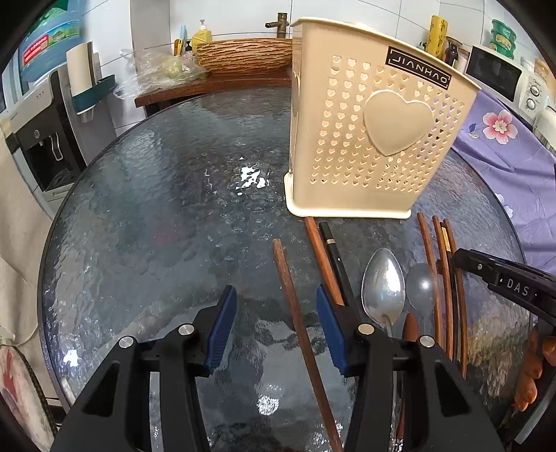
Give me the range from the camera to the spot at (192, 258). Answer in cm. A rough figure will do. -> 16 cm.
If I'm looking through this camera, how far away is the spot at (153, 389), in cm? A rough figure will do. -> 10 cm.
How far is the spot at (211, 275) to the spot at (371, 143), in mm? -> 151 mm.
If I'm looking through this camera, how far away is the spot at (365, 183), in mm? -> 165 mm.
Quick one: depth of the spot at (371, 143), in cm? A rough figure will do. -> 13 cm.
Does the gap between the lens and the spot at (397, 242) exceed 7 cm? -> Yep.
